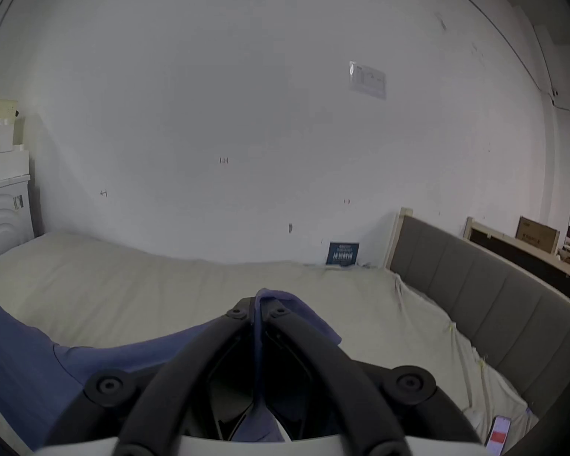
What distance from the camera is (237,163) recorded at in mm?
884

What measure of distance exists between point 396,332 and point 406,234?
55.1 centimetres

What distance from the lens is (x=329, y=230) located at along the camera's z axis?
1.065m

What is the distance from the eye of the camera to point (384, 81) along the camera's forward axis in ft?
2.847

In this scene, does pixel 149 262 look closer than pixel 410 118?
Yes

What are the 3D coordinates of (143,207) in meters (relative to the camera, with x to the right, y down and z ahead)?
(-0.679, -0.089, 0.860)

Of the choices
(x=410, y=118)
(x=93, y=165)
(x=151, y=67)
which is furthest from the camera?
(x=410, y=118)

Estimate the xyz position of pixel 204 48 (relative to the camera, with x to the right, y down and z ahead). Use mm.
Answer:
(-351, -819, 673)

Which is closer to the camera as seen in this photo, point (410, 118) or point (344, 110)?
point (344, 110)

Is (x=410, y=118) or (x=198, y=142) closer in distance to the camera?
(x=198, y=142)

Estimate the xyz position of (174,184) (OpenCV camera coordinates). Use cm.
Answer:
(-50.2, -19.2, 86.0)

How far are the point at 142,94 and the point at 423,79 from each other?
156.6 centimetres

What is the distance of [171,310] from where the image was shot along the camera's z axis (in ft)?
1.862

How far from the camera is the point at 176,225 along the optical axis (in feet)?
3.009

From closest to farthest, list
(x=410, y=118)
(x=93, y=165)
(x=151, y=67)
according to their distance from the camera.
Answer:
(x=151, y=67)
(x=93, y=165)
(x=410, y=118)

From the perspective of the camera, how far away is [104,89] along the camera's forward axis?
0.619m

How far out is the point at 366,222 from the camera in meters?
1.090

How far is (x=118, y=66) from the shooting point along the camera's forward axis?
1.957 ft

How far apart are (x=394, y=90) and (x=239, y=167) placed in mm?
941

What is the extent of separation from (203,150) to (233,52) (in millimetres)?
488

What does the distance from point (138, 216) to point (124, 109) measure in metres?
0.539

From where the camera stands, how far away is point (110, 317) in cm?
44.2

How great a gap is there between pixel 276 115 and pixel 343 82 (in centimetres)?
38.8
